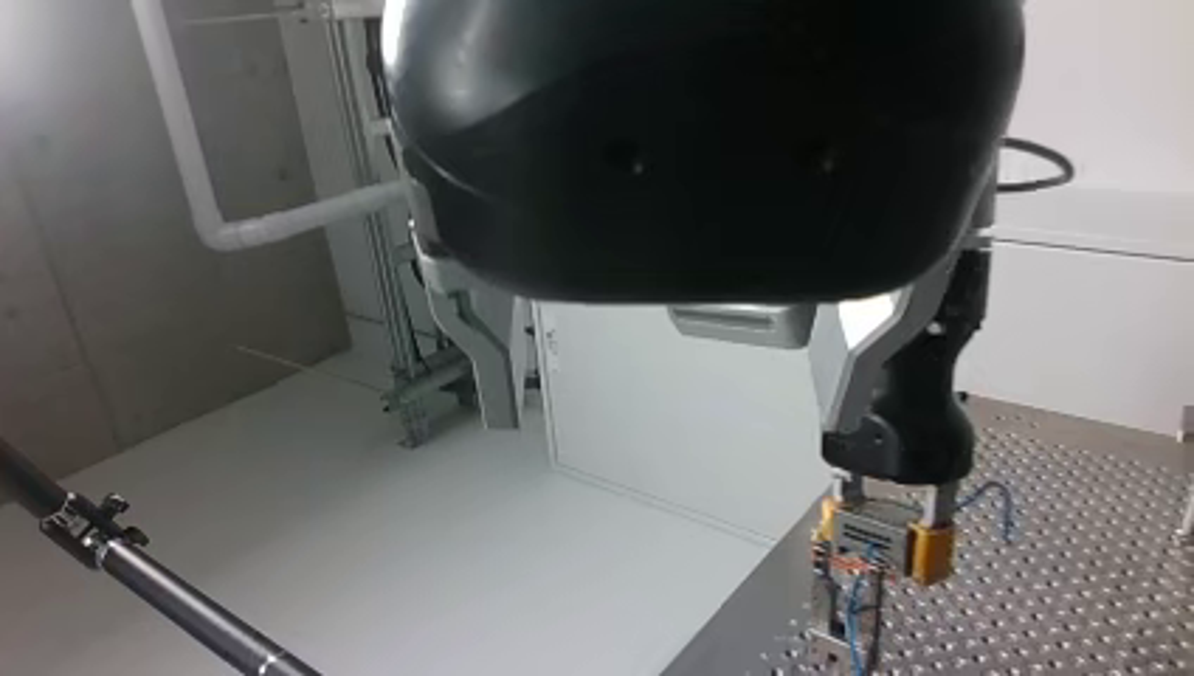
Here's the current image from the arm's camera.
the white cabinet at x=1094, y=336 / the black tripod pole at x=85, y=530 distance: 124 centimetres
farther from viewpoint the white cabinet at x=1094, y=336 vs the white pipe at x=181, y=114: the white pipe
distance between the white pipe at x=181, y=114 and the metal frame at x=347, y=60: 44 centimetres
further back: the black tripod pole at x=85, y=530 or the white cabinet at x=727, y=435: the white cabinet
